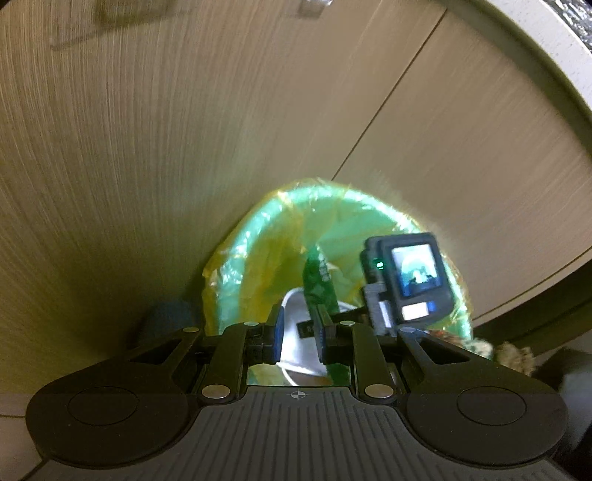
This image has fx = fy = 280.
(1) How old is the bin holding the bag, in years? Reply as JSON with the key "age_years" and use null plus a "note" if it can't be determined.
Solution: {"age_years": null, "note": "The photo does not show how old it is."}
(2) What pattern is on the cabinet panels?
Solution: Fine streaky wood grain
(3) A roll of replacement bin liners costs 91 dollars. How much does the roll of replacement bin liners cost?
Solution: The roll of replacement bin liners costs 91 dollars.
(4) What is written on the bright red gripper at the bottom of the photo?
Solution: The gripper at the bottom is black, not red, and no readable writing can be seen on it.
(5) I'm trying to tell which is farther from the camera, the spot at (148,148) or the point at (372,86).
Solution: Of the spot at (148,148) and the point at (372,86), the more distant from the viewpoint is the point at (372,86).
